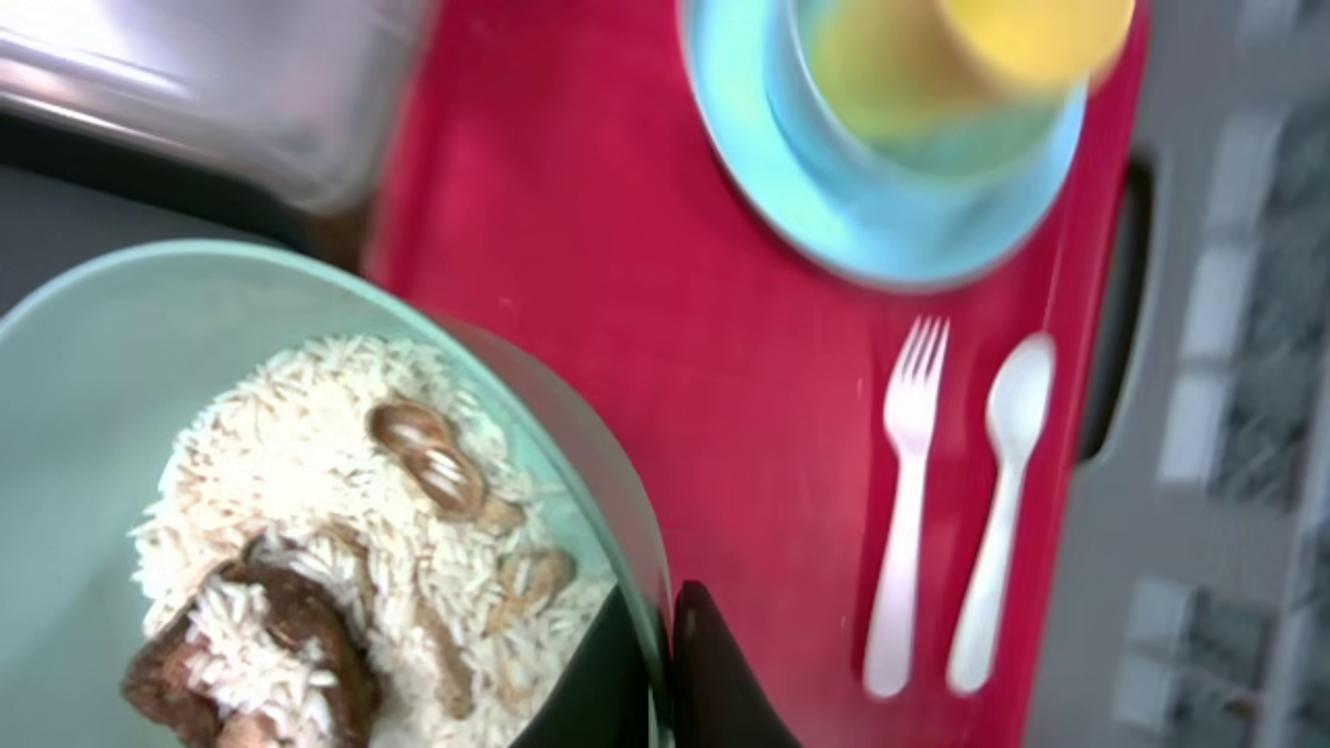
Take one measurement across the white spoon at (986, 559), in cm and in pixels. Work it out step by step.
True size ≈ 16.0 cm
Endpoints: (959, 693), (1031, 336)
Apparent size = √((1031 − 959)² + (693 − 336)²) = 364 px
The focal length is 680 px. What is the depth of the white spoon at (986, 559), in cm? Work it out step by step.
Depth = focal length × true size ÷ apparent size = 680 × 16.0 ÷ 364 = 29.9 cm
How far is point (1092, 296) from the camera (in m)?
0.304
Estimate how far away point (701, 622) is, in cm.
7.7
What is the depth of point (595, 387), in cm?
24.8
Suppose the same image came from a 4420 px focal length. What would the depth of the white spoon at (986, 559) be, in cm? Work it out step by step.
Depth = focal length × true size ÷ apparent size = 4420 × 16.0 ÷ 364 = 194.3 cm
